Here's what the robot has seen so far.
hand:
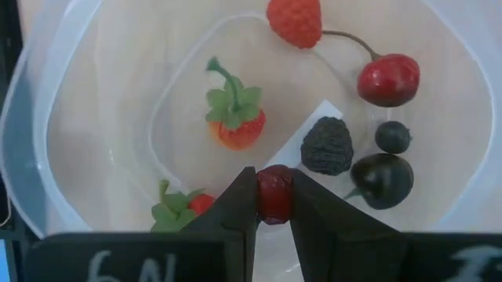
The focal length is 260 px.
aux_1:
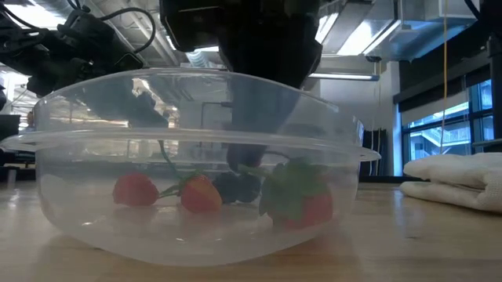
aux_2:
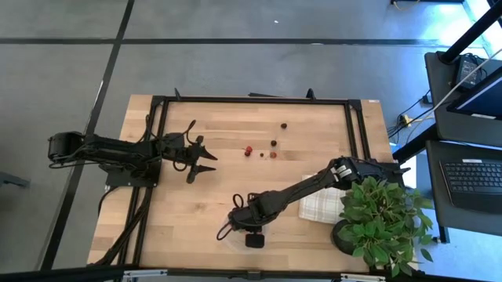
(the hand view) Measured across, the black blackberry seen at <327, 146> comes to 1 inch.
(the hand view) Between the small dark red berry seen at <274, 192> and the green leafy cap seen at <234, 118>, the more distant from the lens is the green leafy cap.
